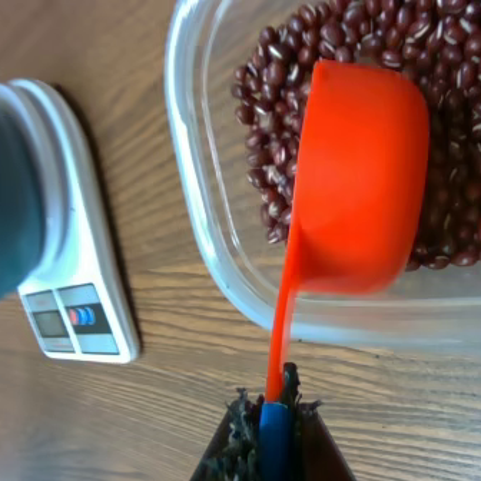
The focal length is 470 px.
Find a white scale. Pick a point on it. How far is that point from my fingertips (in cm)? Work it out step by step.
Where the fingertips would meet: at (285, 426), depth ~ 9.5 cm
White scale: at (72, 294), depth ~ 34.7 cm
Ahead = object depth - fingertip depth = 34.7 - 9.5 = 25.2 cm
Right of the fingertips ~ -16.0 cm
Down from the fingertips ~ -0.6 cm
Straight-line distance = sqrt(ahead**2 + right**2 + down**2) = sqrt(25.2**2 + (-16.0)**2 + (-0.6)**2) = 29.9 cm
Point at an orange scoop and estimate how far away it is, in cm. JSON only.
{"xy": [365, 141], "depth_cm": 10.8}
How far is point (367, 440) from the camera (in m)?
0.218
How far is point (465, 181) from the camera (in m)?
0.140
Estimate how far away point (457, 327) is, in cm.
10.4
